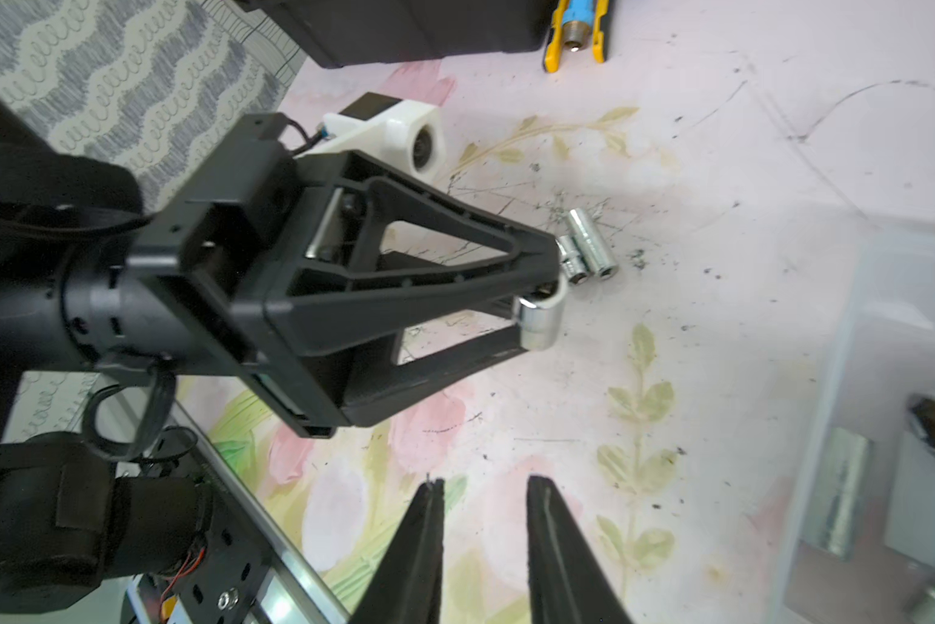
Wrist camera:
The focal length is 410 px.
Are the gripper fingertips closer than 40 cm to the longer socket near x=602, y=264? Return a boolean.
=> True
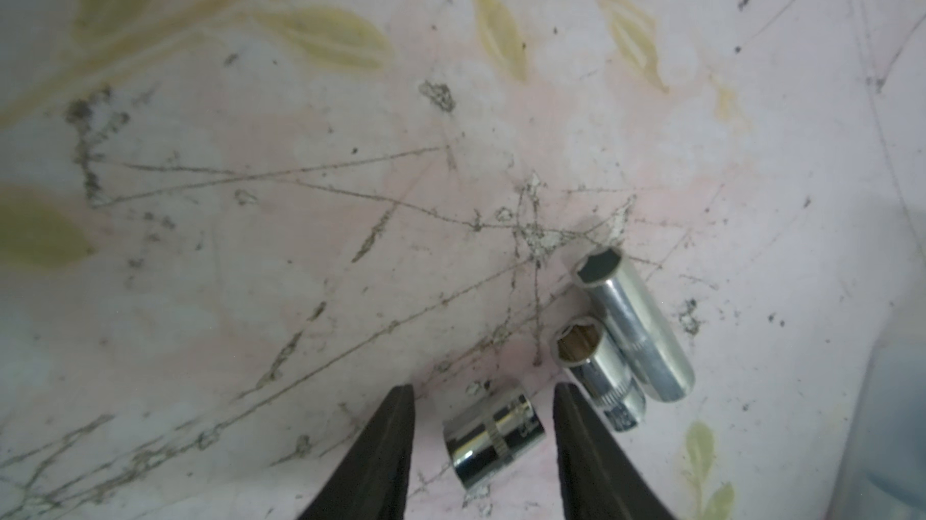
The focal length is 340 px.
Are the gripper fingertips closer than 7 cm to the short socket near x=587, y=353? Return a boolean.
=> True
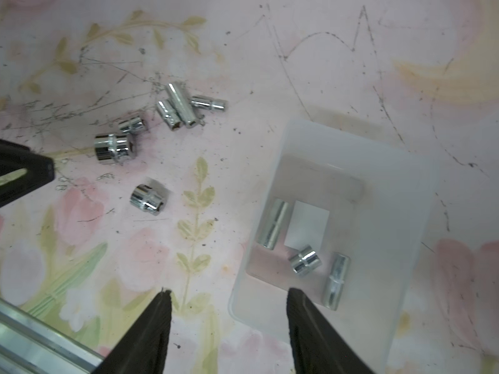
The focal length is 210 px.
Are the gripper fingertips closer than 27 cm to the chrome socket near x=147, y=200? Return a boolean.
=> True
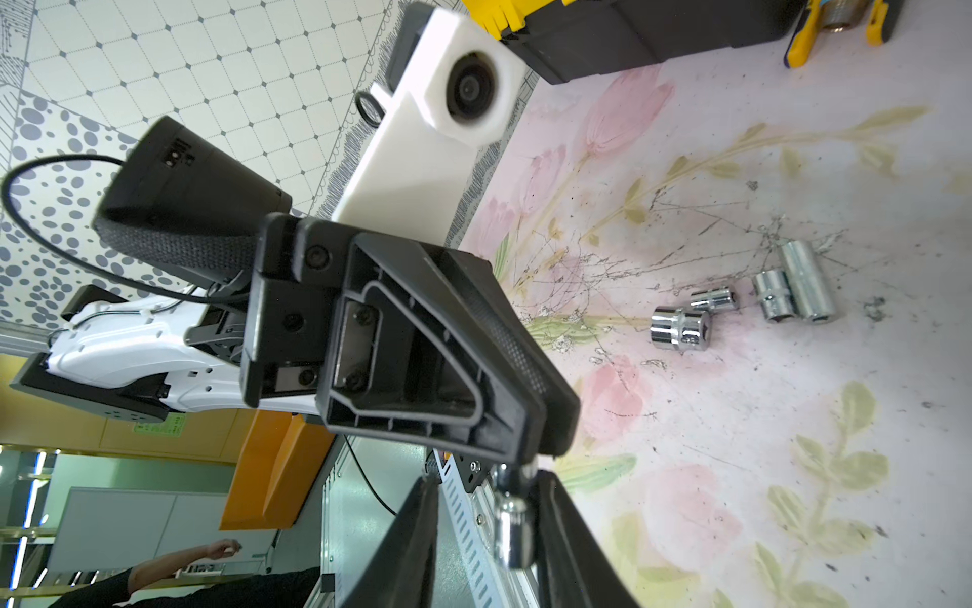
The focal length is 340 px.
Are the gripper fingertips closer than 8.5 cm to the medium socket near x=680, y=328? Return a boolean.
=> False
